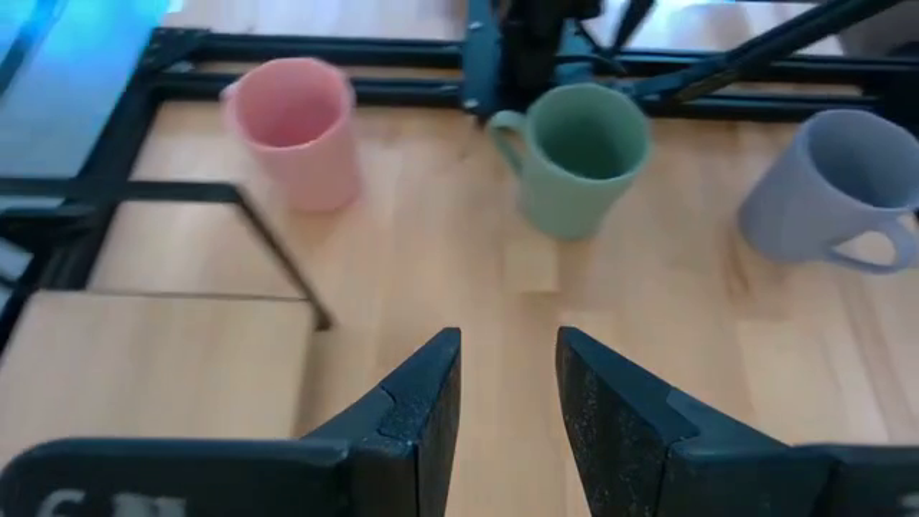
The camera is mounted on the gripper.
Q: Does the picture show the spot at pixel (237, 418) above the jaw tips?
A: No.
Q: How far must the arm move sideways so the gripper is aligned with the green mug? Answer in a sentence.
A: In the left-right direction, the green mug is displaced from the claw by 8.3 cm right.
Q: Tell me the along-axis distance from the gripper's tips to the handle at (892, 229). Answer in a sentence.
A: Along where the gripper points, the separation between its tips and the handle at (892, 229) is 21.0 cm.
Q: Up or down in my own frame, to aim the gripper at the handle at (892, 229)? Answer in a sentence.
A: In gripper coordinates, the vertical direction toward the handle at (892, 229) is down.
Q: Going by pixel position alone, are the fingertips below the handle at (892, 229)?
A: Yes.
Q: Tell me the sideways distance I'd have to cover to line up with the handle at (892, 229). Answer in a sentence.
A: Measured left/right from the fingertips, the handle at (892, 229) sits 28.5 cm right.
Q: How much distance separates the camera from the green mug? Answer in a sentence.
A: The green mug appears at a camera distance of 36.9 cm.
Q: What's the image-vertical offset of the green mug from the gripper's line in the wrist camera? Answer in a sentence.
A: Seen from the wrist camera, the green mug sits off the gripper axis vertically, at 3.0 cm up.
